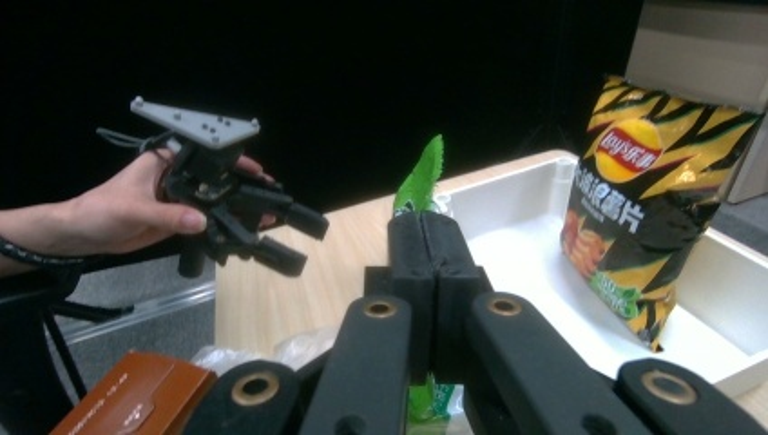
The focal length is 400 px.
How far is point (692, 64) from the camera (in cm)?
148.0
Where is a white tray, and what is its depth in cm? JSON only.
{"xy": [508, 209], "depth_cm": 50.7}
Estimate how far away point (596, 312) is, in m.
0.40
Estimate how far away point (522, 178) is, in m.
0.49
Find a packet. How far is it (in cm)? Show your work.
Pixel: (667, 142)
Opposite edges: (599, 294), (683, 99)
Size in the image = √((683 − 599)² + (294 − 99)²) = 212 px
True size ≈ 18.0 cm
Distance from the camera = focal length × true size / size in the image = 400 × 18.0 / 212 = 34.0 cm
